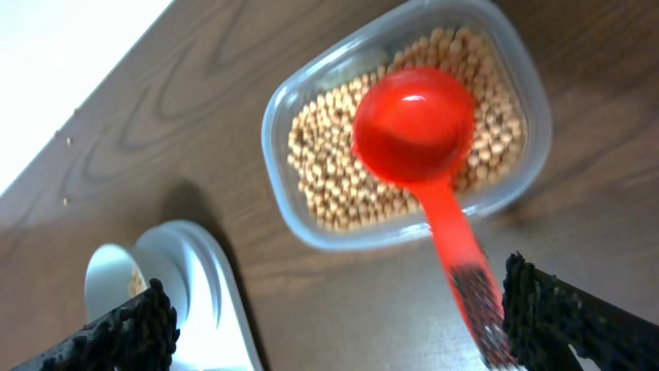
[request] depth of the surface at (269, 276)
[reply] 32.5 cm
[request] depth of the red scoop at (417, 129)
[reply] 18.3 cm
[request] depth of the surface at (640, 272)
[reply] 18.6 cm
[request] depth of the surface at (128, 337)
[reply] 7.9 cm
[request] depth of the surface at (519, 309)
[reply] 7.8 cm
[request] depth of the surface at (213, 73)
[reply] 35.5 cm
